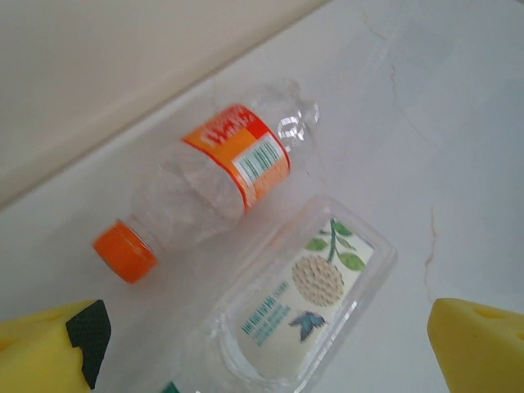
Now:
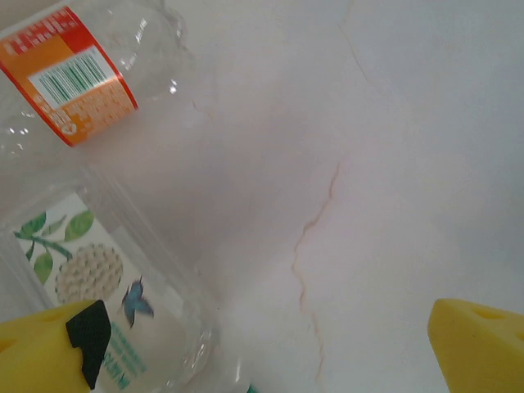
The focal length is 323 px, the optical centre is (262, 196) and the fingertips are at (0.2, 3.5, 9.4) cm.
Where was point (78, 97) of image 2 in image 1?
[263, 175]
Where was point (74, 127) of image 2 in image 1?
[255, 199]
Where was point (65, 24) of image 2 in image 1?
[246, 120]
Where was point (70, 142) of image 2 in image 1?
[246, 213]
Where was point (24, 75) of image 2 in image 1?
[229, 160]
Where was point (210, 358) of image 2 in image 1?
out of view
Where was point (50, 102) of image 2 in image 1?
[247, 180]
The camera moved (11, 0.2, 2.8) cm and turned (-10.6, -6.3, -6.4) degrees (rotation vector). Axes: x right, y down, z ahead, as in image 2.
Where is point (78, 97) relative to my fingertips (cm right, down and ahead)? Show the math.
Match in image 1: (263, 175)
Lens distortion: small
Without the rotation = (263, 175) rotated by (10.6, 6.3, 6.4) degrees = (305, 116)
Parallax in x = 305 − 78 = 227 px
Pixels from centre = 305 − 262 = 43 px
Depth = (focal length × move right − pixels from centre × move ahead) / parallax = (323 × 11 − 43 × 2.8) / 227 = (3553 − 120.4) / 227 = 3432.6 / 227 = 15.1 cm
Right of the camera = (x − centre x) × depth / focal length = (78 − 262) × 15.1 / 323 = -8.6 cm
Down from the camera = (y − centre y) × depth / focal length = (97 − 196) × 15.1 / 323 = -4.6 cm
From the fingertips = (right, down, depth) − fingertips = (-8.6, -4.6, 15.1) − (0.2, 3.5, 9.4) = (-8.8, -8.1, 5.7) cm
Between the fingers? no
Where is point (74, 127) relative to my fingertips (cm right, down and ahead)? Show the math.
Match in image 1: (255, 199)
Lens distortion: small
Without the rotation = (255, 199) rotated by (10.6, 6.3, 6.4) degrees = (294, 140)
Parallax in x = 294 − 74 = 220 px
Pixels from centre = 294 − 262 = 32 px
Depth = (focal length × move right − pixels from centre × move ahead) / parallax = (323 × 11 − 32 × 2.8) / 220 = (3553 − 89.6) / 220 = 3463.4 / 220 = 15.7 cm
Right of the camera = (x − centre x) × depth / focal length = (74 − 262) × 15.7 / 323 = -9.1 cm
Down from the camera = (y − centre y) × depth / focal length = (127 − 196) × 15.7 / 323 = -3.4 cm
From the fingertips = (right, down, depth) − fingertips = (-9.1, -3.4, 15.7) − (0.2, 3.5, 9.4) = (-9.3, -6.9, 6.3) cm
Between the fingers? no
